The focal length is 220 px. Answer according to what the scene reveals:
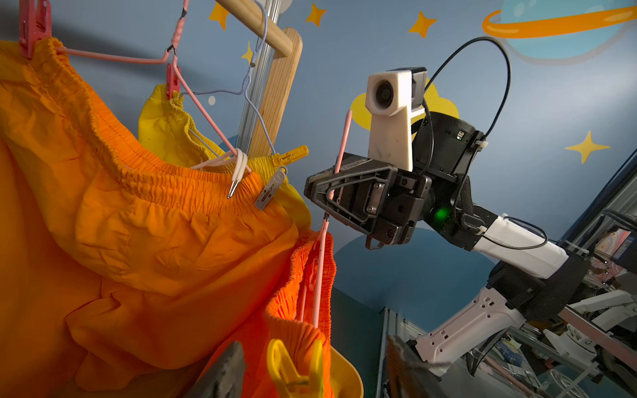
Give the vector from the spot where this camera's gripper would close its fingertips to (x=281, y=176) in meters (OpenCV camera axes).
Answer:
(-0.036, -0.091, 0.151)

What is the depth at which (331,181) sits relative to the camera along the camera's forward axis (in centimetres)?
18.2

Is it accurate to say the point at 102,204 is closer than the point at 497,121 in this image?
Yes

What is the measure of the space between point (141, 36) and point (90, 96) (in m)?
0.269

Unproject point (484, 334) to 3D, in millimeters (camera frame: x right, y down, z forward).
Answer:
(328, 211, 426)

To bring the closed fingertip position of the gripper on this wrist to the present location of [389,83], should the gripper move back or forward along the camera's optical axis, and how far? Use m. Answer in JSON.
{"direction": "forward", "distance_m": 0.090}

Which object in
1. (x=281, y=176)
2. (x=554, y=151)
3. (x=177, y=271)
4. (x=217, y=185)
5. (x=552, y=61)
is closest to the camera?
(x=281, y=176)

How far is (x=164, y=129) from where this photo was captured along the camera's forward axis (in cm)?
39.1

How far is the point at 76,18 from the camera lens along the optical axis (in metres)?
0.337

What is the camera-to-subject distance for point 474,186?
624 millimetres

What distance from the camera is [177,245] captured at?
0.276 m

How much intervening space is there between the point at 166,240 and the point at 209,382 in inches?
9.66

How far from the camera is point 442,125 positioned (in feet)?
0.846

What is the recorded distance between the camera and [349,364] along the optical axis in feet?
1.592

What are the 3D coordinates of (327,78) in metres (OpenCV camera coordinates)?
(0.039, -0.383, 0.660)

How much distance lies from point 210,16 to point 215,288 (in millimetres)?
564

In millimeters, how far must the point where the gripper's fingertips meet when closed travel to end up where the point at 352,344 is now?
609

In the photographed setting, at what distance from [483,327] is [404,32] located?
0.666 meters

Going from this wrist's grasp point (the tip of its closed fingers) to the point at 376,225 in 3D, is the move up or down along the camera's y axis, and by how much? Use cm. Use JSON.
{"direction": "up", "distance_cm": 4.2}

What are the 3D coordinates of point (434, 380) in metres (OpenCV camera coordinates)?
(0.037, 0.047, 0.068)

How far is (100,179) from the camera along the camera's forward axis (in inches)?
9.65

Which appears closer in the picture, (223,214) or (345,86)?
(223,214)

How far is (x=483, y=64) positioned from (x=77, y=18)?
80.2 cm

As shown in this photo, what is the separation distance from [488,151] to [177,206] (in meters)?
0.721

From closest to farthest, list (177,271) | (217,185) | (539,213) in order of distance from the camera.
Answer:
1. (217,185)
2. (177,271)
3. (539,213)

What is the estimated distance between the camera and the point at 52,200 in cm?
24.7

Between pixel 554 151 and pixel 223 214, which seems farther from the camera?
pixel 554 151
